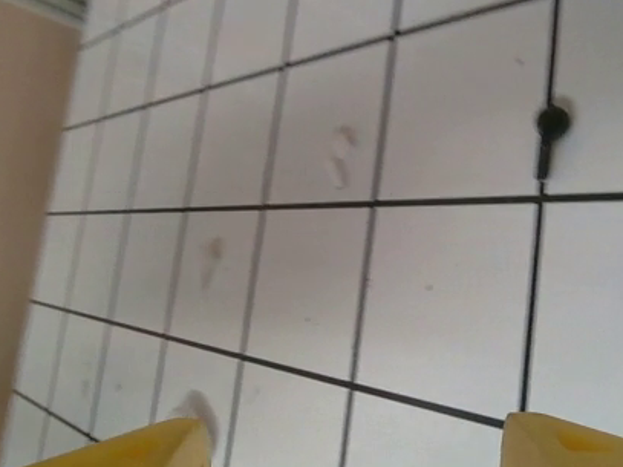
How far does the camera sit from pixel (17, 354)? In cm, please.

approximately 72.7 cm

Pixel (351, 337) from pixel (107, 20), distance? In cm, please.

approximately 52.0 cm

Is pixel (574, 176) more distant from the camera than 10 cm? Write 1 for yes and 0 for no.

1

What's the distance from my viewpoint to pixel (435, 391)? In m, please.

approximately 0.288 m

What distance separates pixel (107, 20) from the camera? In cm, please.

approximately 68.1 cm

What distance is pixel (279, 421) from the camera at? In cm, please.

approximately 36.4 cm

